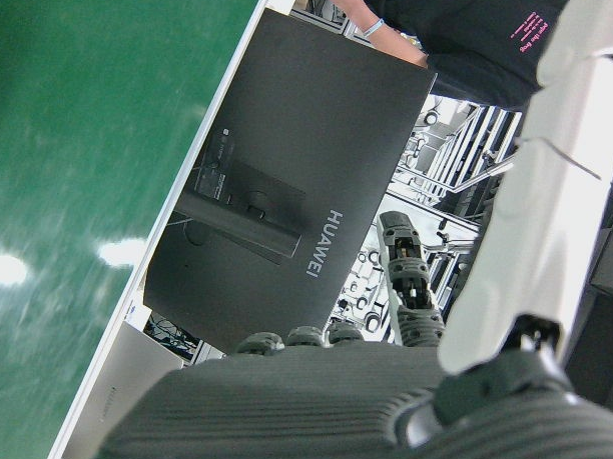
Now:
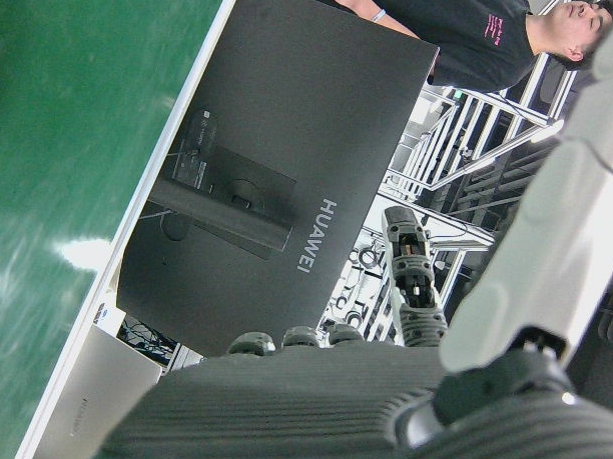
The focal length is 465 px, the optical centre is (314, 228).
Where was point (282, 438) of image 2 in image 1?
on the gripper
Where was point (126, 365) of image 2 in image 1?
[152, 358]
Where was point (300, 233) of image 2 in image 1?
[309, 241]
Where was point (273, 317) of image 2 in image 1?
[285, 317]
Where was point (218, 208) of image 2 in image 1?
[234, 218]
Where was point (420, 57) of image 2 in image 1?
[417, 82]
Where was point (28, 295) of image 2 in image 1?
[78, 298]
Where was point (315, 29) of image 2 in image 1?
[323, 56]
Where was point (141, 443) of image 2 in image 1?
on the gripper
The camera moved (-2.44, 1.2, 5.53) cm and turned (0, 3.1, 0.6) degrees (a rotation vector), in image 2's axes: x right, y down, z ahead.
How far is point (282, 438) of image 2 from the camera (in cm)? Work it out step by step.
Match in image 1: it moves with the camera, so can't triangulate
Depth by eye ~ 7.2 cm
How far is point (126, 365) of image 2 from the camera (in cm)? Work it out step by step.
Match in image 1: (152, 358)
Lens distortion: small
With the camera's turn undone = (152, 358) rotated by (0, -3.1, -0.6) degrees = (125, 363)
Disparity in y = 363 - 365 = -2 px, too small to triangulate
Depth by eye ~ 76.6 cm
